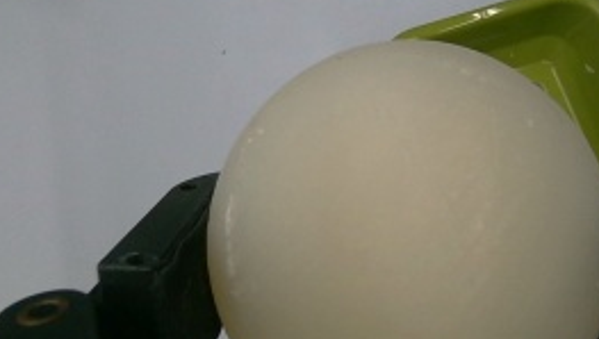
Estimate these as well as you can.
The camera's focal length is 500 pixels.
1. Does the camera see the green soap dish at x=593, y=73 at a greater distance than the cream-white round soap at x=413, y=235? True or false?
true
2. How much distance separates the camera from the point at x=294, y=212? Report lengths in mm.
It's roughly 74 mm from the lens.
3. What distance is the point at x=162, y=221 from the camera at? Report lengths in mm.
Estimated at 80 mm.
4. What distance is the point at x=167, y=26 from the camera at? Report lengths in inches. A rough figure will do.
9 in, roughly.
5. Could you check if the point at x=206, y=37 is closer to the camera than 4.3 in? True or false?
false
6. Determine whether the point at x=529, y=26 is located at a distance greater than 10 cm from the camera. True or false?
true
